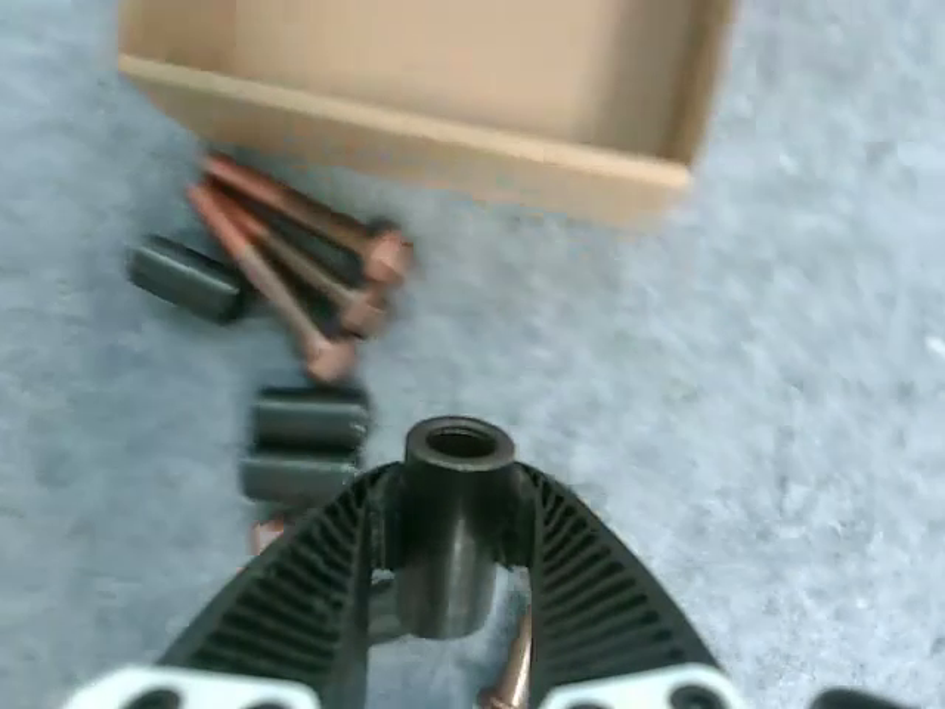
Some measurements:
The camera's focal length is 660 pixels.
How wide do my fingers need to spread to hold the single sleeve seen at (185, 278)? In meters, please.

~0.017 meters

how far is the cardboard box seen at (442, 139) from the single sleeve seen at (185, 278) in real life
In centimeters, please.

~9.5 centimeters

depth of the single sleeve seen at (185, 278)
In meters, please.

~0.206 meters

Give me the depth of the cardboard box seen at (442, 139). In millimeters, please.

~168 millimeters

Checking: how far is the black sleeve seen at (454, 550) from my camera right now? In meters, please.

~0.116 meters

